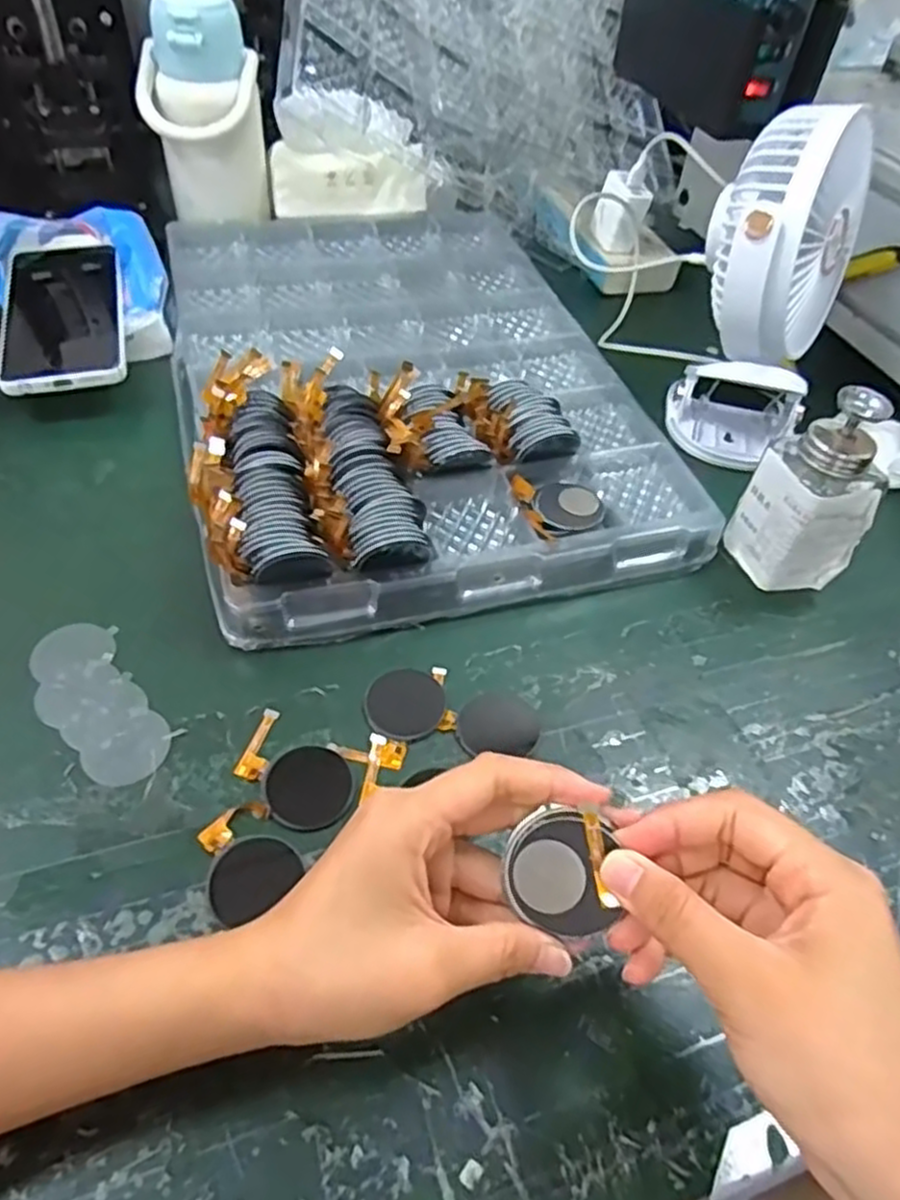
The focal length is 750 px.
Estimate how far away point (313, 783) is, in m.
0.346
